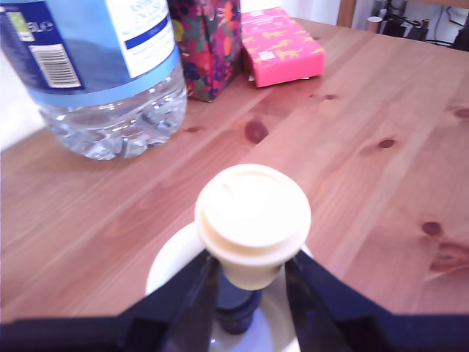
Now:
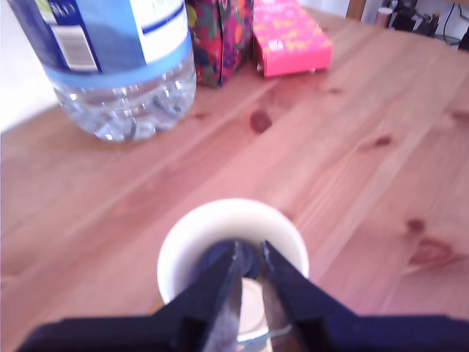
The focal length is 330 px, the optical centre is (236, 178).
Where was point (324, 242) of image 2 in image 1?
[333, 253]
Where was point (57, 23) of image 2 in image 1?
[36, 43]
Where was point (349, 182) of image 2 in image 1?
[355, 187]
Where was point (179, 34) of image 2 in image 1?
[166, 48]
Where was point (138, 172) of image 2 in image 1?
[130, 192]
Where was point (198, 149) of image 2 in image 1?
[193, 164]
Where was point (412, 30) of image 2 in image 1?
[403, 36]
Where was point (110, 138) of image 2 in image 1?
[100, 157]
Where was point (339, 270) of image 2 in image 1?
[353, 283]
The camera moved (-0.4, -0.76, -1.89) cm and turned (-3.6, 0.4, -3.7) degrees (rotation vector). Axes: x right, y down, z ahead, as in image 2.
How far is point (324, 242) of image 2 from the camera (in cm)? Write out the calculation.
Match in image 1: (333, 253)
Lens distortion: small
Without the rotation = (333, 253) rotated by (3.6, -0.4, 3.7) degrees = (325, 237)
Disparity in y = 237 - 242 = -5 px, too small to triangulate
Estimated depth ~ 27.8 cm
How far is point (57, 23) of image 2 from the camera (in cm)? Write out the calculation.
Match in image 1: (36, 43)
Lens distortion: small
Without the rotation = (36, 43) rotated by (3.6, -0.4, 3.7) degrees = (37, 4)
Disparity in x = 37 - 57 = -20 px
Pixels from centre = 37 - 236 = -199 px
Depth = (focal length * move right - pixels from centre * move ahead) / disparity = (330 * (-0.4) - (-199) * (-1.89)) / (-20) = (-132 - 376.11) / (-20) = -508.11 / (-20) = 25.4 cm
